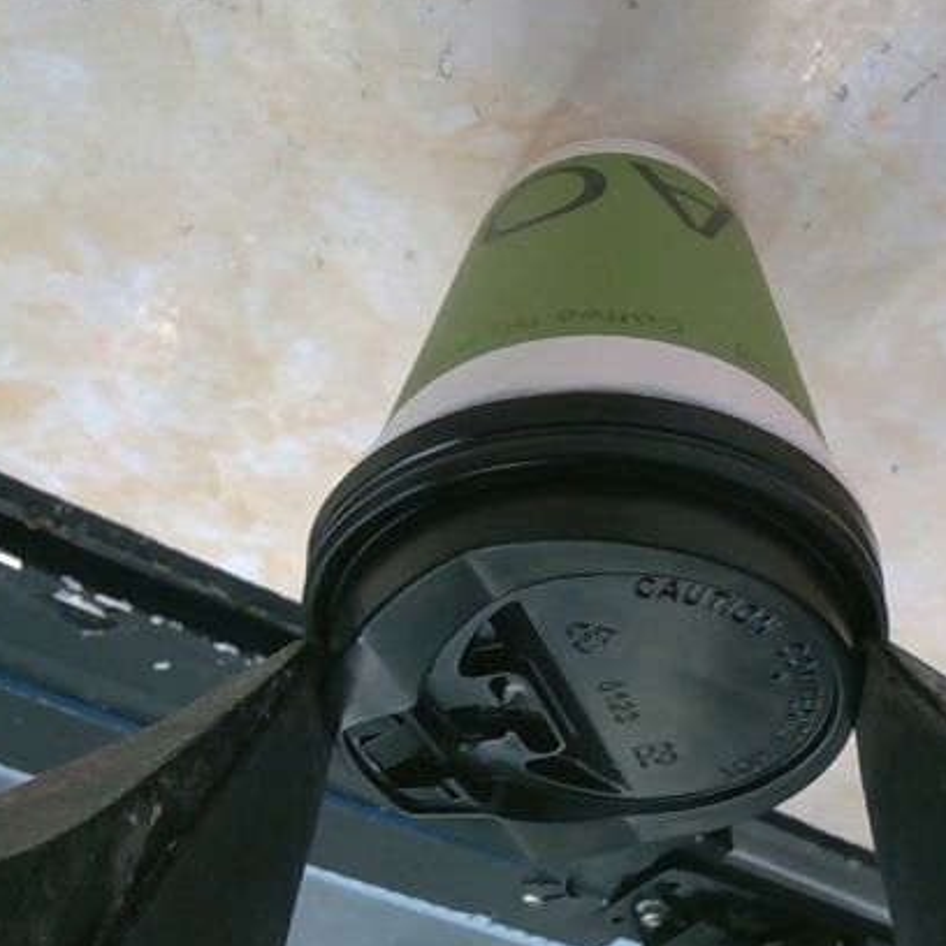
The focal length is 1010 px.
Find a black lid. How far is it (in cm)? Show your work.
Position in the image: (597, 578)
Edge pixels: (332, 670), (873, 562)
Apparent size = √((873 - 332)² + (670 - 562)²) = 552 px
Real size ≈ 7.4 cm
Depth = focal length × real size / apparent size = 1010 × 7.4 / 552 = 13.5 cm
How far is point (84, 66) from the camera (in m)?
0.209
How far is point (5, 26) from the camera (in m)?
0.204
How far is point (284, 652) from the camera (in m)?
0.131
